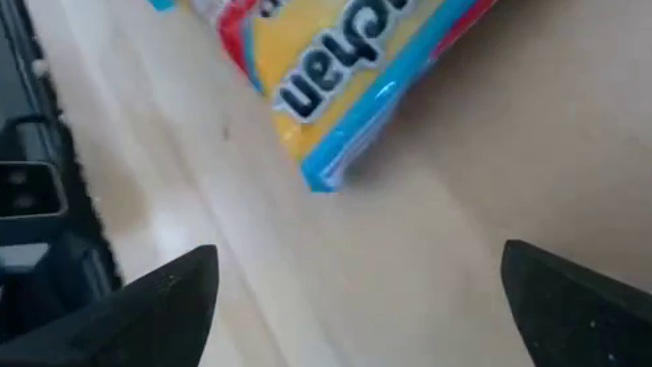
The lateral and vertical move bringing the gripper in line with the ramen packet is 0.017 m to the left and 0.052 m up.
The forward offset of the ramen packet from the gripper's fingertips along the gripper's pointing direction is 0.032 m.
